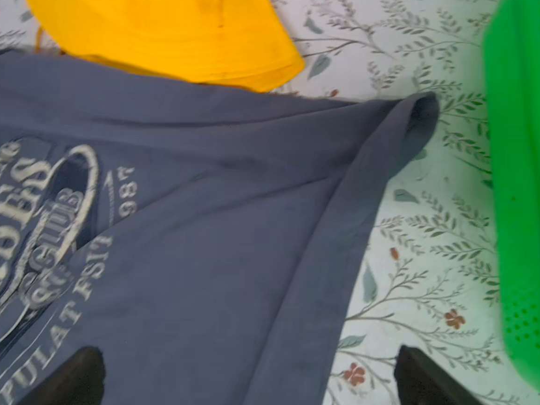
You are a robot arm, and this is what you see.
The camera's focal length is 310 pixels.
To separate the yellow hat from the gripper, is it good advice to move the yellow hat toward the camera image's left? yes
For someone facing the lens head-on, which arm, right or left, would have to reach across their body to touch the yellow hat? left
